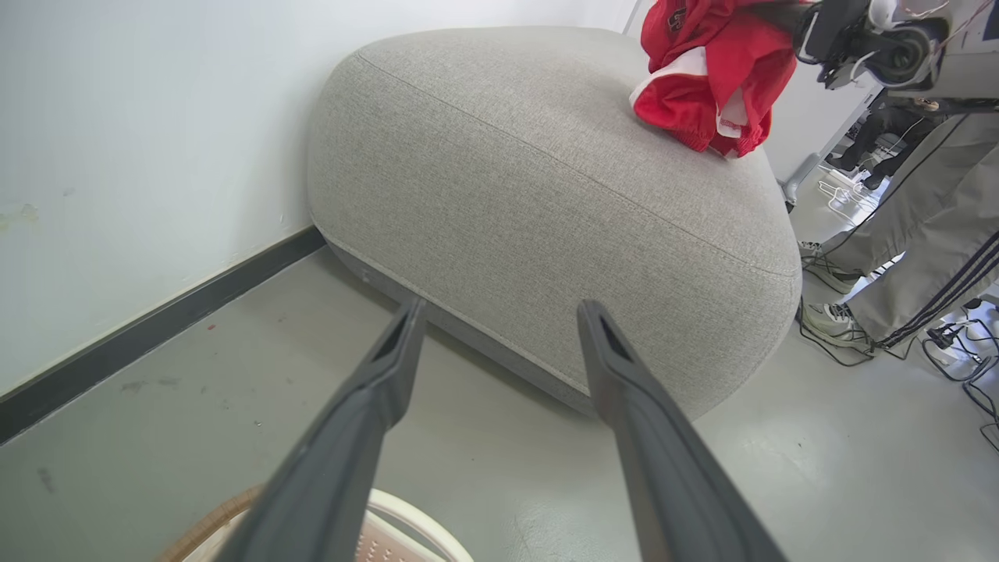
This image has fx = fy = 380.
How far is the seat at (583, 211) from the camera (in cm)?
37.9
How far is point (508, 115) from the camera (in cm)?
35.7
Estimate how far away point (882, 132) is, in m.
2.715
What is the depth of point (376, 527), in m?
0.275
